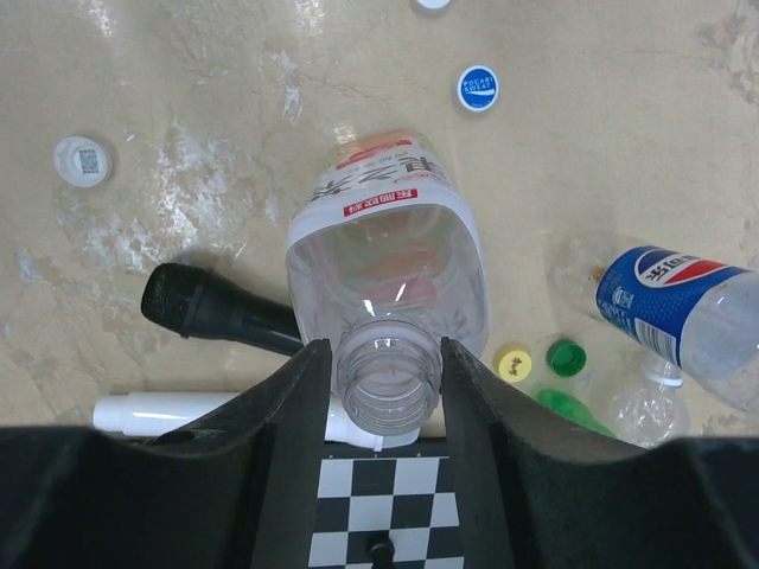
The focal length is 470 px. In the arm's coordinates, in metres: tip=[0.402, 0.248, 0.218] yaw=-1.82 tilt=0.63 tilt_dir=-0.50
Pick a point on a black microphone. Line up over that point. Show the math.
Black microphone: at (191, 301)
Going straight down, the gripper lands at: (383, 345)
Offset right in the image ≈ -0.095 m
Offset up in the image ≈ -0.026 m, after correcting for the viewing angle (in raw pixels, the point is above the landing spot)
Image right, in the arm's axes = (cos(yaw), sin(yaw)) = (cos(-1.82), sin(-1.82)) = (-0.247, -0.969)
Image up, in the arm's axes = (-sin(yaw), cos(yaw)) = (0.969, -0.247)
Move = offset right * image right + offset up * image up = -0.095 * (-0.247, -0.969) + (-0.026) * (0.969, -0.247) = (-0.002, 0.098) m
New position = tip + move = (0.402, 0.248) + (-0.002, 0.098) = (0.400, 0.346) m
Distance to move = sqrt((-0.002)^2 + 0.098^2) = 0.098 m
Lined up already (within 0.02 m)? 0.098 >= 0.02, so no
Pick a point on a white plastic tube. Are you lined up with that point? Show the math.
White plastic tube: at (157, 414)
Going straight down, the gripper lands at: (383, 345)
Offset right in the image ≈ -0.133 m
Offset up in the image ≈ -0.114 m
Image right, in the arm's axes = (cos(yaw), sin(yaw)) = (cos(-1.82), sin(-1.82)) = (-0.247, -0.969)
Image up, in the arm's axes = (-sin(yaw), cos(yaw)) = (0.969, -0.247)
Move = offset right * image right + offset up * image up = -0.133 * (-0.247, -0.969) + (-0.114) * (0.969, -0.247) = (-0.078, 0.157) m
New position = tip + move = (0.402, 0.248) + (-0.078, 0.157) = (0.324, 0.405) m
Distance to move = sqrt((-0.078)^2 + 0.157^2) = 0.175 m
Lined up (within 0.02 m)? 0.175 >= 0.02, so no
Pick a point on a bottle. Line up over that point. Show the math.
Bottle: at (689, 307)
Going straight down, the gripper lands at: (383, 345)
Offset right in the image ≈ 0.170 m
Offset up in the image ≈ -0.015 m, after correcting for the viewing angle (in raw pixels, the point is above the landing spot)
Image right, in the arm's axes = (cos(yaw), sin(yaw)) = (cos(-1.82), sin(-1.82)) = (-0.247, -0.969)
Image up, in the arm's axes = (-sin(yaw), cos(yaw)) = (0.969, -0.247)
Move = offset right * image right + offset up * image up = 0.170 * (-0.247, -0.969) + (-0.015) * (0.969, -0.247) = (-0.057, -0.161) m
New position = tip + move = (0.402, 0.248) + (-0.057, -0.161) = (0.345, 0.087) m
Distance to move = sqrt((-0.057)^2 + (-0.161)^2) = 0.171 m
Lined up already (within 0.02 m)? 0.171 >= 0.02, so no
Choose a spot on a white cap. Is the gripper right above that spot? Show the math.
White cap: at (83, 162)
Going straight down, the gripper lands at: (383, 345)
Offset right in the image ≈ -0.163 m
Offset up in the image ≈ 0.058 m
Image right, in the arm's axes = (cos(yaw), sin(yaw)) = (cos(-1.82), sin(-1.82)) = (-0.247, -0.969)
Image up, in the arm's axes = (-sin(yaw), cos(yaw)) = (0.969, -0.247)
Move = offset right * image right + offset up * image up = -0.163 * (-0.247, -0.969) + 0.058 * (0.969, -0.247) = (0.096, 0.144) m
New position = tip + move = (0.402, 0.248) + (0.096, 0.144) = (0.498, 0.392) m
Distance to move = sqrt(0.096^2 + 0.144^2) = 0.173 m
Lined up (within 0.02 m)? 0.173 >= 0.02, so no
